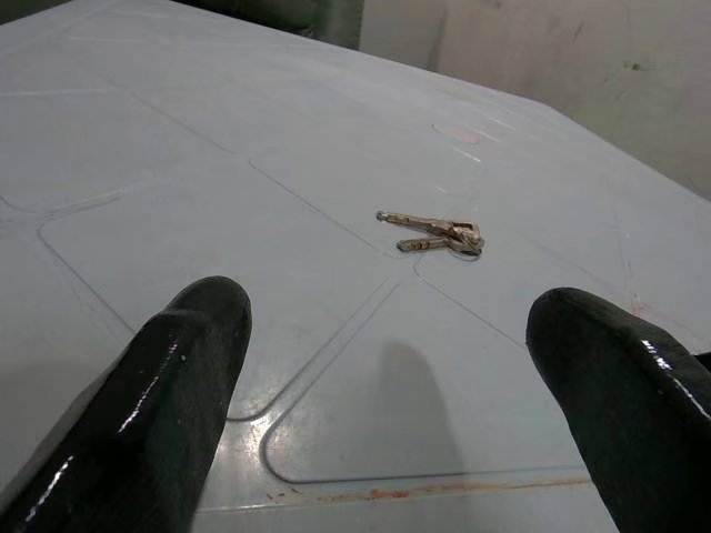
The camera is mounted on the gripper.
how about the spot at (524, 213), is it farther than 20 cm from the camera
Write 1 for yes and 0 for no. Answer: 1
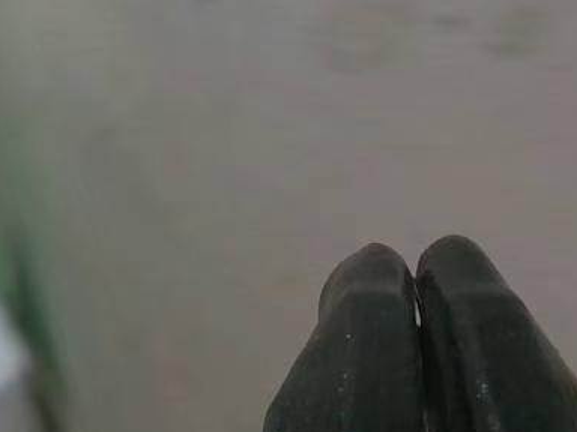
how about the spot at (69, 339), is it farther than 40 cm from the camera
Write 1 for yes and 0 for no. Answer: 1
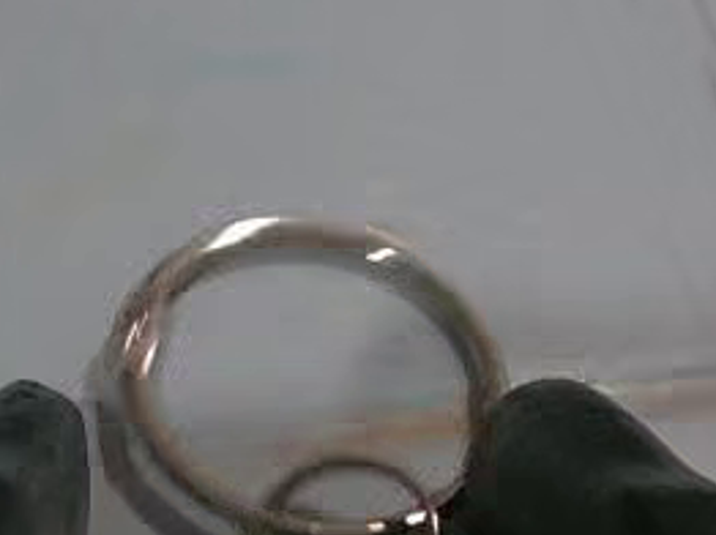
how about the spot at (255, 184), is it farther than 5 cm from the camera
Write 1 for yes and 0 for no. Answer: 1
